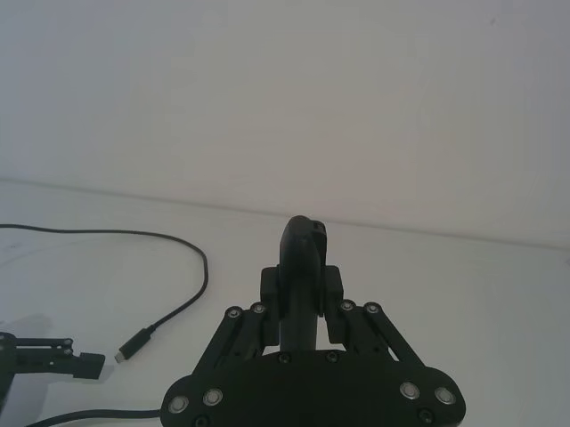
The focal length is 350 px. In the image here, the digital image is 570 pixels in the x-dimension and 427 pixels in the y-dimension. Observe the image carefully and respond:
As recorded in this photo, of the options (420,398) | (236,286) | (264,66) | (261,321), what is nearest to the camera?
(420,398)

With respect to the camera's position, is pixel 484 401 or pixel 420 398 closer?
pixel 420 398

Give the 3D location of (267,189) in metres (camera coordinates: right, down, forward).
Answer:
(-0.032, -0.041, 0.581)

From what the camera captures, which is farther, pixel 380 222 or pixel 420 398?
pixel 380 222

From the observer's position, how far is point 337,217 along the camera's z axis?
1.884 ft

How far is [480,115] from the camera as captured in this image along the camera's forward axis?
46.3 cm

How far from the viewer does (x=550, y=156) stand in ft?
1.511

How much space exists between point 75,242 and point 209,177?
0.738ft

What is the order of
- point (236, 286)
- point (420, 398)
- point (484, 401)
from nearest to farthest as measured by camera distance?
point (420, 398)
point (484, 401)
point (236, 286)

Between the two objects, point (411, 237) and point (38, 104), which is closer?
point (411, 237)

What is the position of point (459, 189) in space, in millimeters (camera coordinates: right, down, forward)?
(253, -35, 511)

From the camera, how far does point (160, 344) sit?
304 mm

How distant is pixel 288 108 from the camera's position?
51.1 cm

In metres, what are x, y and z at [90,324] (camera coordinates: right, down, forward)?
(-0.185, 0.104, 0.326)

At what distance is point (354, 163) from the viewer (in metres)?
0.529

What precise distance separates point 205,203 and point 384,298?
1.236 feet

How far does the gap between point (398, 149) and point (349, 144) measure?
7.1 centimetres

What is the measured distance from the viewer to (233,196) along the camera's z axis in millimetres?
601

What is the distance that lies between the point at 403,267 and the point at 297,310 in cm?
27.9

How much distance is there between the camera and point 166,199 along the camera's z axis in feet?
2.087

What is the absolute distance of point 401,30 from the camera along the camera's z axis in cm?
43.8

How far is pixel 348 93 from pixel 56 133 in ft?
1.666

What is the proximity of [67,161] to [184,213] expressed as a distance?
0.280 metres
